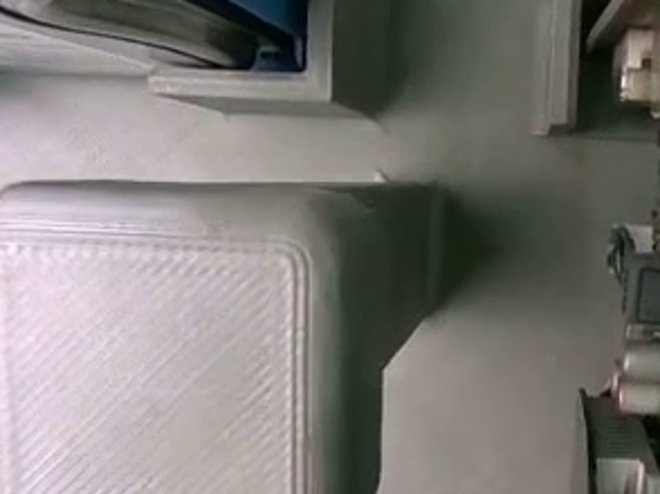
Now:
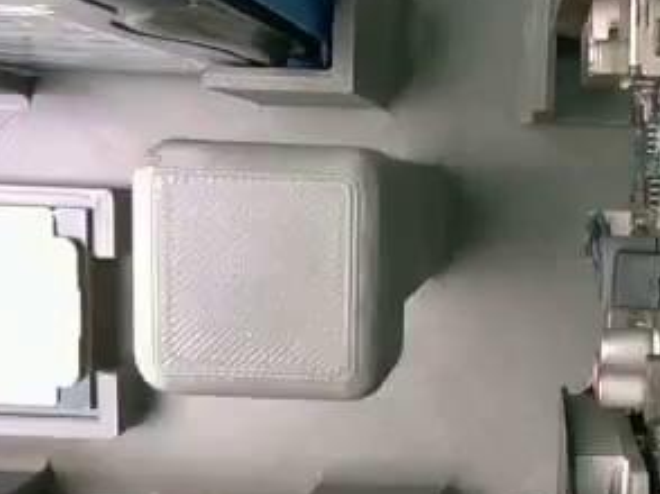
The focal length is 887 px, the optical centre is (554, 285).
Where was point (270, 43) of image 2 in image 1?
[229, 40]
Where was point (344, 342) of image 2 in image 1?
out of view
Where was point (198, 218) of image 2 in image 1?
[59, 307]
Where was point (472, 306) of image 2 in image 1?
[475, 348]
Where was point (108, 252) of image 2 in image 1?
hidden
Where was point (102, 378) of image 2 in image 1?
hidden
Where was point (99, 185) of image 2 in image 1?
hidden
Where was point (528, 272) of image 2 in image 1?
[541, 309]
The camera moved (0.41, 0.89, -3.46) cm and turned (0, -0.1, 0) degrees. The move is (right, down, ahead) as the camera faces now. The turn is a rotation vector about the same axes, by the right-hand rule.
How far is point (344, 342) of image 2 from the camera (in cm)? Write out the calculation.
In image 1: out of view, so can't triangulate
Depth ≈ 9.8 cm
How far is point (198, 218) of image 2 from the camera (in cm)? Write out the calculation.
In image 1: (59, 307)
Lens distortion: small
Corrected for the turn = (59, 307) rotated by (0, 0.1, 0) degrees = (61, 307)
Shift in x = 61 - 198 = -137 px
Pixels from centre = 61 - 554 = -493 px
Depth = (focal length * move right - pixels from centre * move ahead) / shift = (887 * 0.41 - (-493) * (-3.46)) / (-137) = (363.67 - 1705.78) / (-137) = -1342.11 / (-137) = 9.8 cm
